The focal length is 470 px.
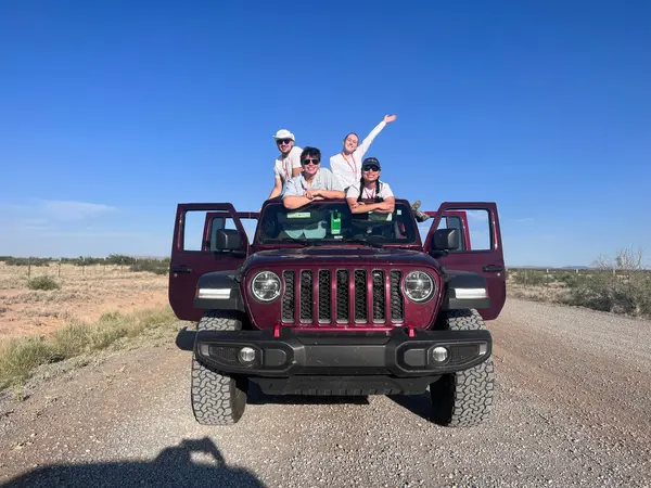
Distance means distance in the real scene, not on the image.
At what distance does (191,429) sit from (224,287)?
115 centimetres

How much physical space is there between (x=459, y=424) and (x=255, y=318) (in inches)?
69.2

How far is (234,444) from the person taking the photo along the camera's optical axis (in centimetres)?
330

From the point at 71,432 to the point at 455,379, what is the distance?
9.55ft

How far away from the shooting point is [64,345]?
25.2 ft

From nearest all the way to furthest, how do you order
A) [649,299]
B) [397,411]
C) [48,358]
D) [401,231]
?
[397,411]
[401,231]
[48,358]
[649,299]

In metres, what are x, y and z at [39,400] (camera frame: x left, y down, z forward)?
(2.68, 1.47, 4.41)

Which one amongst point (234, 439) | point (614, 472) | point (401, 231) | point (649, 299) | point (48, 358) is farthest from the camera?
point (649, 299)

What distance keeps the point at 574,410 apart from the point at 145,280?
1232 inches

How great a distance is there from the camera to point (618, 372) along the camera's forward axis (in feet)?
18.3

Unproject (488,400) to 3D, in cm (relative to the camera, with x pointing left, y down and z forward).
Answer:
(-122, 117, 352)

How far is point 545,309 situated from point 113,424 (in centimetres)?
1268

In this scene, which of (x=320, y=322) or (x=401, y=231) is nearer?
(x=320, y=322)

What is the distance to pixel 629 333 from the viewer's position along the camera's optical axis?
29.3ft

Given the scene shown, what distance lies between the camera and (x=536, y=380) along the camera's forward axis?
17.0 ft

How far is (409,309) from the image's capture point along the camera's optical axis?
3.34m

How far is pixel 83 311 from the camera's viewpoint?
48.6 ft

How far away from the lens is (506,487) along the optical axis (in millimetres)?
2688

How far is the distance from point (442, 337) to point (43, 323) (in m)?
12.2

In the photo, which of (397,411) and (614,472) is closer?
(614,472)

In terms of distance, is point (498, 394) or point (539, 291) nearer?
point (498, 394)

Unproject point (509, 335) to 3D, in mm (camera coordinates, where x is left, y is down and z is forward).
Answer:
(-3245, 1618, 8289)

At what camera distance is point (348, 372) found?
316 cm
